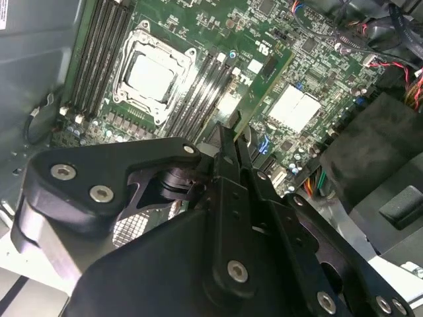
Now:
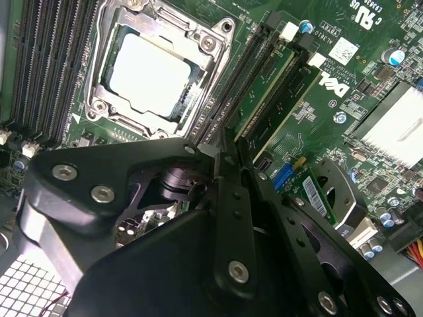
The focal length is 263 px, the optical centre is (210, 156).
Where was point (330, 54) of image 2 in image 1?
[248, 67]
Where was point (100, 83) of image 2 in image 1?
[122, 81]
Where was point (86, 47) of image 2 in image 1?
[116, 61]
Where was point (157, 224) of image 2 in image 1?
hidden
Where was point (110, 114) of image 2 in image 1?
[127, 99]
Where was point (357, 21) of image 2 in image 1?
[260, 51]
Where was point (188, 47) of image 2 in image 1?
[171, 63]
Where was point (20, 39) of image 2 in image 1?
[80, 56]
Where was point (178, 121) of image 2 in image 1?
[166, 103]
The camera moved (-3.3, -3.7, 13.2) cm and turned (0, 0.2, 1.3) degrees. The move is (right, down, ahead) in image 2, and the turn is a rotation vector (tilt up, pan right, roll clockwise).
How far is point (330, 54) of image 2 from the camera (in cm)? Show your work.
Match in image 1: (248, 67)
Lens distortion: small
Corrected for the turn = (248, 67) rotated by (0, -0.2, -1.3) degrees = (245, 66)
Disparity in x = 245 - 330 = -85 px
Pixels from centre = 245 - 210 = 35 px
Depth = (focal length * move right - pixels from centre * move ahead) / disparity = (263 * (-3.3) - 35 * 13.2) / (-85) = (-867.9 - 462) / (-85) = -1329.9 / (-85) = 15.6 cm
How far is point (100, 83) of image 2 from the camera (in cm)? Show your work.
Match in image 1: (122, 81)
Lens distortion: small
Corrected for the turn = (122, 81) rotated by (0, -0.2, -1.3) degrees = (119, 83)
Disparity in x = 119 - 100 = 19 px
Pixels from centre = 119 - 210 = -91 px
Depth = (focal length * move right - pixels from centre * move ahead) / disparity = (263 * (-3.3) - (-91) * 13.2) / 19 = (-867.9 - (-1201.2)) / 19 = 333.3 / 19 = 17.5 cm
